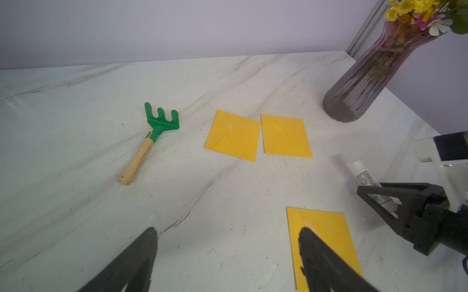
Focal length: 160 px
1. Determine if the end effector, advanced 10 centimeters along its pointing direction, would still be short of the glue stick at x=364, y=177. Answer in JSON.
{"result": true}
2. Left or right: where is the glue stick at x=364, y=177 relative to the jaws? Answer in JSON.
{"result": "right"}
